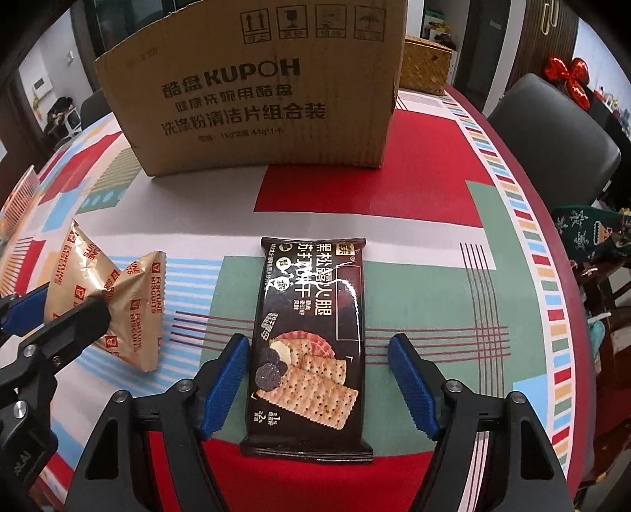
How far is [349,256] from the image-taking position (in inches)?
5.08

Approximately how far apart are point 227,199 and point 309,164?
2.85 inches

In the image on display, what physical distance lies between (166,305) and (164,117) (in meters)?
0.145

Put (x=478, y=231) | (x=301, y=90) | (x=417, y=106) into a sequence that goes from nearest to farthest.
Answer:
(x=301, y=90), (x=478, y=231), (x=417, y=106)

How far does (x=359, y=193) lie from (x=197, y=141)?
138 millimetres

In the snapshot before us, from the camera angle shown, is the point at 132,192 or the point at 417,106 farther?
the point at 417,106

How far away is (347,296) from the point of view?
0.119 metres

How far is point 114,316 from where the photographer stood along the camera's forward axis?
90mm

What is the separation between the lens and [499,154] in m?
0.209

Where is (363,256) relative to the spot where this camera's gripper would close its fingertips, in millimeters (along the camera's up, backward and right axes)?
(45, -16, 26)

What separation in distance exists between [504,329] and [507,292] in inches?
1.08

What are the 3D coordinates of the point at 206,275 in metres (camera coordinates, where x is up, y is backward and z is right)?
(-0.003, -0.142, -0.072)

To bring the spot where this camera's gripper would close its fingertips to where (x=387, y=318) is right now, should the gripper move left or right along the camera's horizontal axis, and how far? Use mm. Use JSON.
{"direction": "right", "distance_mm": 36}

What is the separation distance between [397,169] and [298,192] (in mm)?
86

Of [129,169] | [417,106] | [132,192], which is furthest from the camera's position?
[417,106]

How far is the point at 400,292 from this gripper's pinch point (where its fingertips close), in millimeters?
52

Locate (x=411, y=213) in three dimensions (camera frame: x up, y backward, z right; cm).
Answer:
(4.1, -16.2, 6.6)

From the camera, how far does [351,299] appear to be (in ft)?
0.387

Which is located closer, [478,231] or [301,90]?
[301,90]

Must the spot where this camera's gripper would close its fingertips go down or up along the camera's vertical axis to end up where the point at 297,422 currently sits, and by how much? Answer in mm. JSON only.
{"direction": "down", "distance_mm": 29}

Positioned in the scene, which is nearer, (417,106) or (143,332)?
(143,332)

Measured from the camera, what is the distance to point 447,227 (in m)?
0.156

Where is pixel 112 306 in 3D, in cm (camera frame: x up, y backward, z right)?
(-1.8, -8.9, -10.4)

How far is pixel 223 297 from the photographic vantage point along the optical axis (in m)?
0.135

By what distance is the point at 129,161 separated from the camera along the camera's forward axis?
0.225m

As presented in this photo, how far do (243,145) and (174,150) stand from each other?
2.62 inches

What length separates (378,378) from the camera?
0.112 meters
